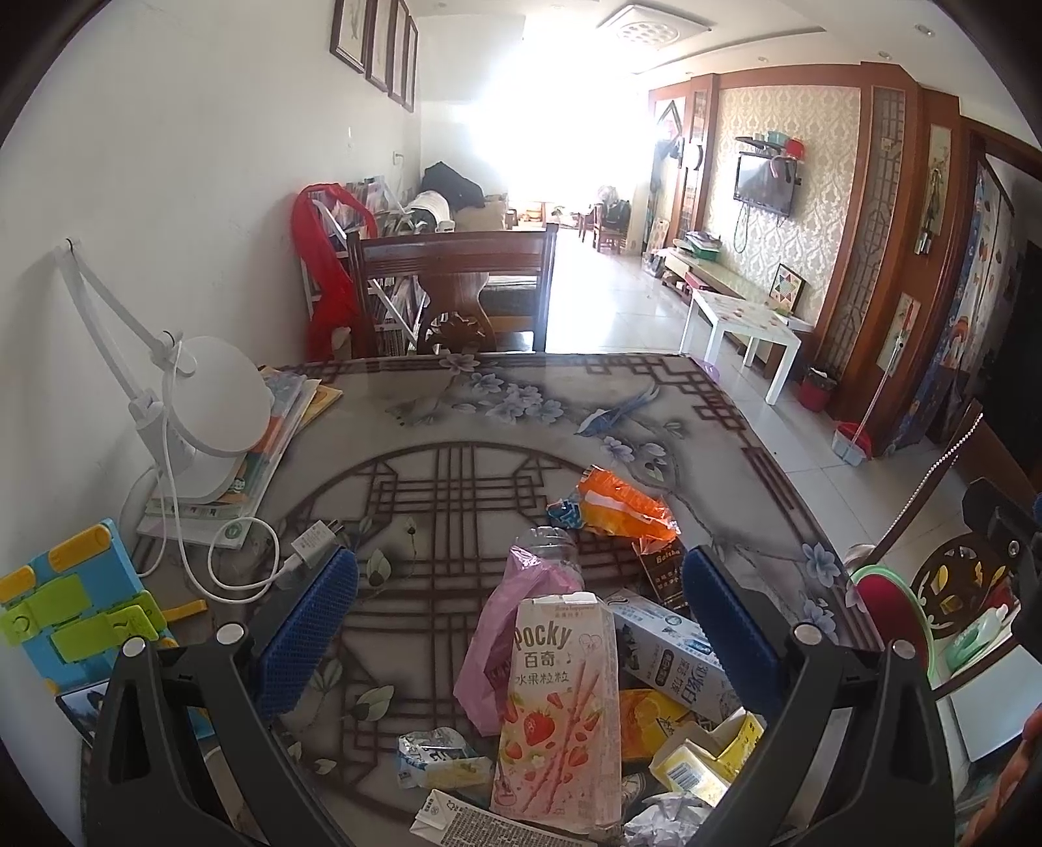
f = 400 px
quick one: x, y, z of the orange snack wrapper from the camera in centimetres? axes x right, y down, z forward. (9.0, 6.5, 36.0)
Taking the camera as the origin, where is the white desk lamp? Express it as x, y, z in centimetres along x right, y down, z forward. (-36.1, -3.9, 35.7)
